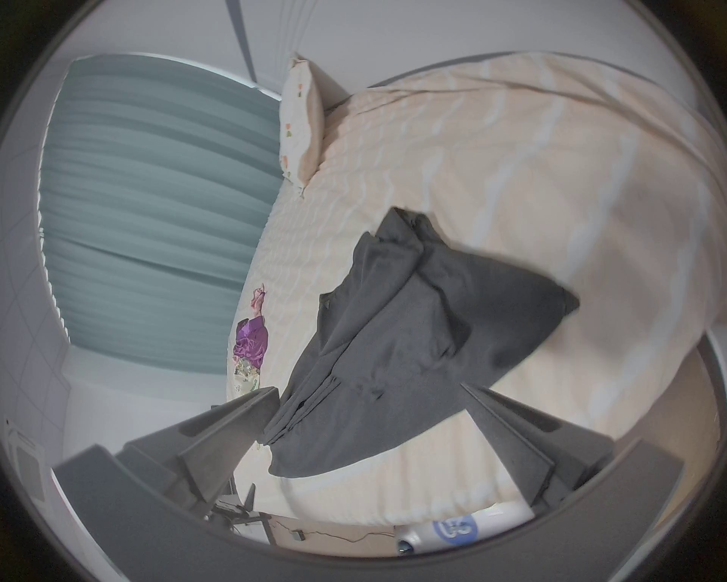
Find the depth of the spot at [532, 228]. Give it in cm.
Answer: 10.8 cm
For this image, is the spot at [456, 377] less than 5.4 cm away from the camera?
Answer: no
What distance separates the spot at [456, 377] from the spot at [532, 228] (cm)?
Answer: 12.1 cm
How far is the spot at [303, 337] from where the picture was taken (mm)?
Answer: 366 mm
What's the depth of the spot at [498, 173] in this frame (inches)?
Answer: 4.9 in
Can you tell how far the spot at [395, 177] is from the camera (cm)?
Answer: 24.1 cm
